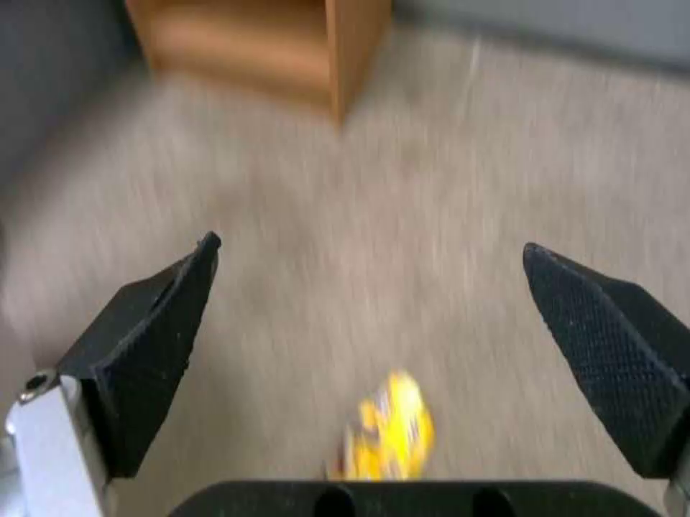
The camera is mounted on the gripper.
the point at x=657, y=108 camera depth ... 591 millimeters
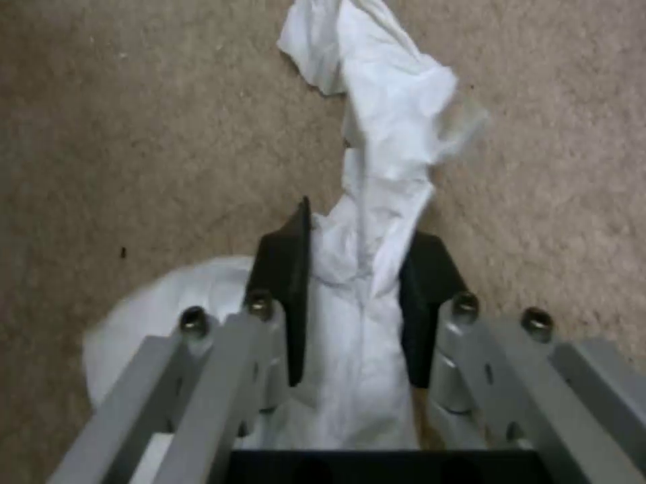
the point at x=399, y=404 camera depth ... 99 millimeters
